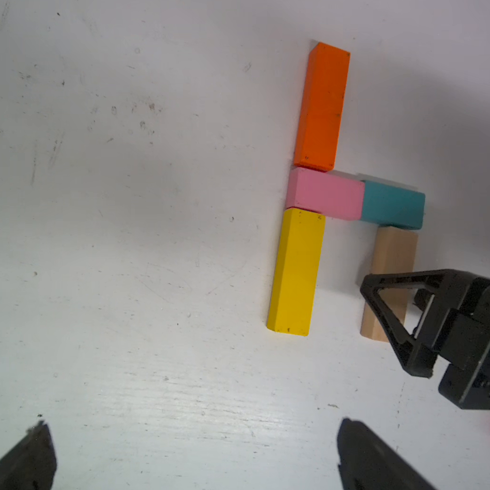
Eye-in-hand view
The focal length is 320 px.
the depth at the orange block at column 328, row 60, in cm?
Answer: Estimated at 24.4 centimeters.
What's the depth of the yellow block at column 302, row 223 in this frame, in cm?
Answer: 24.0 centimeters from the camera.
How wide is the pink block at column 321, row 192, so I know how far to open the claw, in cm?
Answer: Best guess: 3.0 centimeters.
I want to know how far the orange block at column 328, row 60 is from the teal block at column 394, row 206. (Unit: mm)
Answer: It's about 119 millimeters.
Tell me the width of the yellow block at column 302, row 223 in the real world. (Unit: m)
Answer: The yellow block at column 302, row 223: about 0.032 meters.
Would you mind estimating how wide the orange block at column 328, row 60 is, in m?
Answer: Around 0.032 meters across.
